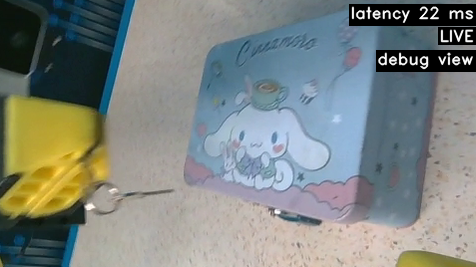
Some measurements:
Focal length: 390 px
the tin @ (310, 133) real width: 13.0 centimeters
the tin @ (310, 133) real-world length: 18.4 centimeters
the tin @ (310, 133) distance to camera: 24.2 centimeters
